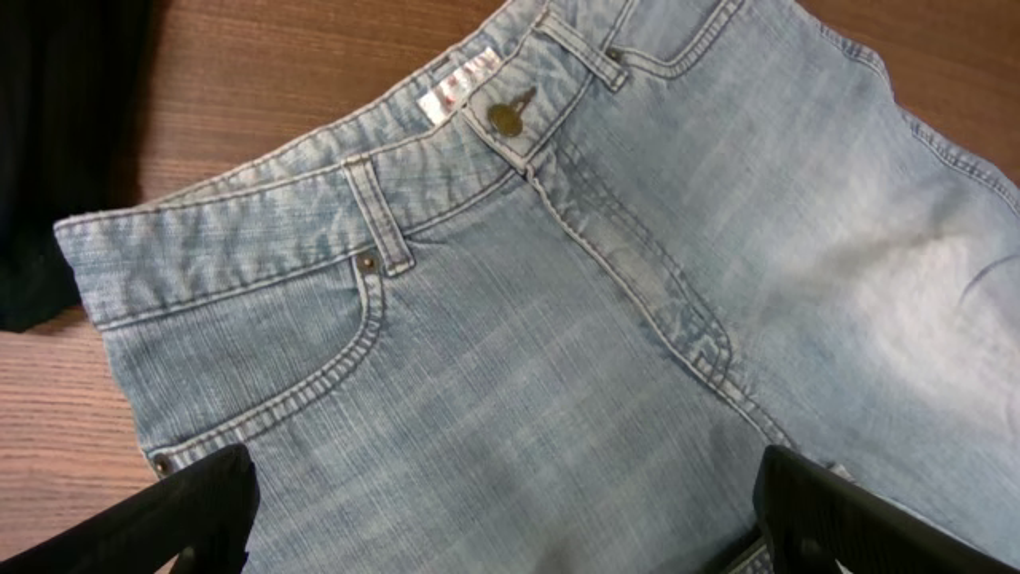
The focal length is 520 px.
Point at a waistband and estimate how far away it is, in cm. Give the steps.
Position in the image: (384, 172)
Opposite edges: (89, 316), (612, 60)
Size in the image = sqrt((612 - 89)**2 + (316 - 60)**2) = 582 px
Physical size ~ 26.4 cm
Distance from the camera = focal length * physical size / size in the image = 520 * 26.4 / 582 = 23.6 cm
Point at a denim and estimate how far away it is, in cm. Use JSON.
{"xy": [692, 278], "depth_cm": 26.8}
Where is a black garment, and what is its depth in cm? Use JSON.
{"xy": [72, 40], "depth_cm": 18.5}
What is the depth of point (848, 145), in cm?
30.5
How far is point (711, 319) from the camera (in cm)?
26.8
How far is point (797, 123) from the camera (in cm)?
29.8
